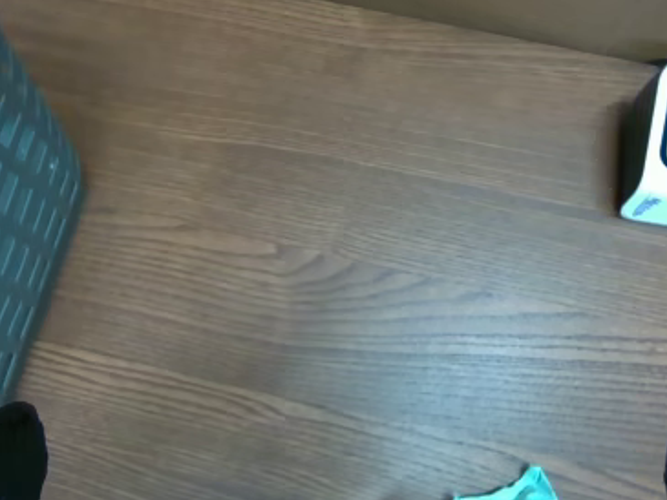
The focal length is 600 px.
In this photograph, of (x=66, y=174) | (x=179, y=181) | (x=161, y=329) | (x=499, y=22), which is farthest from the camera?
(x=499, y=22)

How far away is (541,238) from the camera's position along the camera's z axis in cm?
51.4

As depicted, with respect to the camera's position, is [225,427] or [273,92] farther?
[273,92]

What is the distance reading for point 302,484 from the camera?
0.466 metres

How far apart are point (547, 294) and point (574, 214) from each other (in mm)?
79

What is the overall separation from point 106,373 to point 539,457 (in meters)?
0.353

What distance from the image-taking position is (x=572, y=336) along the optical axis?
49.2 centimetres

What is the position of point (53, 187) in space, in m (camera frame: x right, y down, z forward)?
(-0.207, -0.047, 0.442)

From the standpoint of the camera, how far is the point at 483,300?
0.501m

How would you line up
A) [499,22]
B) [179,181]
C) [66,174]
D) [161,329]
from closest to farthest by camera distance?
[66,174] < [161,329] < [179,181] < [499,22]

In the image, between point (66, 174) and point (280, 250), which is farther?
point (280, 250)

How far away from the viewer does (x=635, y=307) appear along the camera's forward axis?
19.56 inches

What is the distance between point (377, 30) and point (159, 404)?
0.395m

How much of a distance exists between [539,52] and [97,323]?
476 mm

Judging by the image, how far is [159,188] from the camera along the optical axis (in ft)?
1.746

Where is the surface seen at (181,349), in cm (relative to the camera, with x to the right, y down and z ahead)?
(-12.4, 8.2, 49.4)

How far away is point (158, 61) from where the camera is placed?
567 millimetres

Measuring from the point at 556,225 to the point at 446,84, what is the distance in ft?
0.545

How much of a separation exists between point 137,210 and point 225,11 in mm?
219

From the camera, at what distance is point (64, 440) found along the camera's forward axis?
477 millimetres

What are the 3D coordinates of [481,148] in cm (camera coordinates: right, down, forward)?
(13.6, -9.3, 53.8)

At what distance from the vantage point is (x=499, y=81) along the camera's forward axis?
556 mm

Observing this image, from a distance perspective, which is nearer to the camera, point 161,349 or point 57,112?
point 161,349
